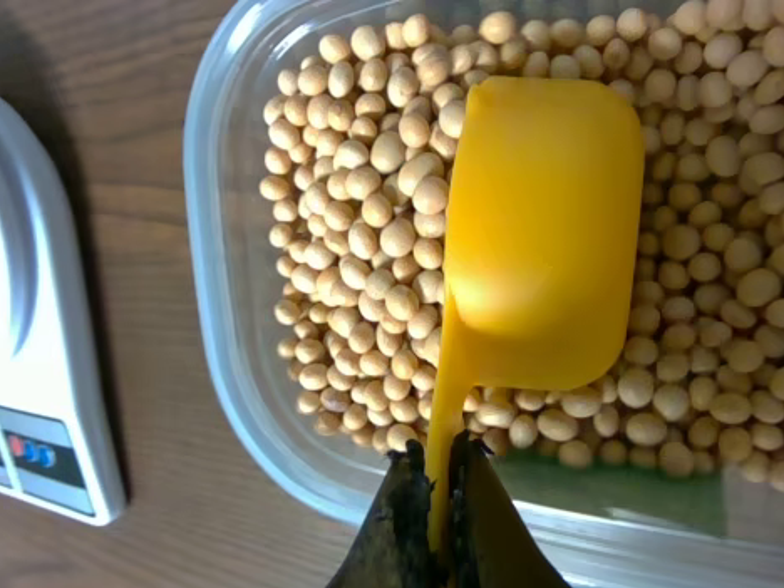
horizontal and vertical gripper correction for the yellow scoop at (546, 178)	right by 0.8 inches, up by 2.0 inches
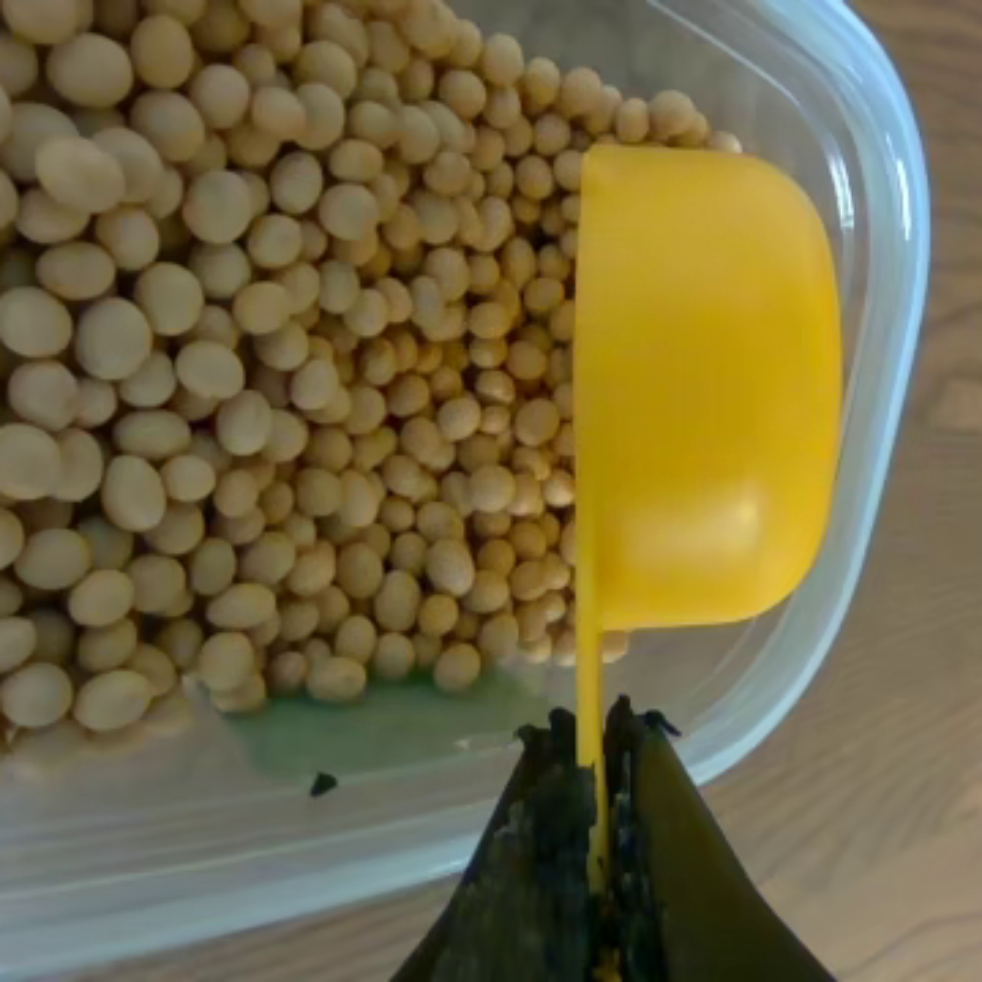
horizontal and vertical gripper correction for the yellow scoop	right by 0.5 inches, up by 2.1 inches
